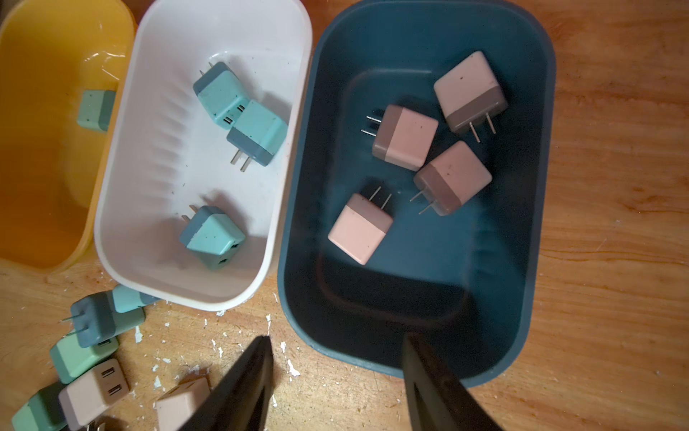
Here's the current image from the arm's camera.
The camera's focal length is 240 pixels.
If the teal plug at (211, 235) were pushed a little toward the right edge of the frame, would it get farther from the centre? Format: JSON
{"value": "no"}
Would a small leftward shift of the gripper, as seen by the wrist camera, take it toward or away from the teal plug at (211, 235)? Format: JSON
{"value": "toward"}
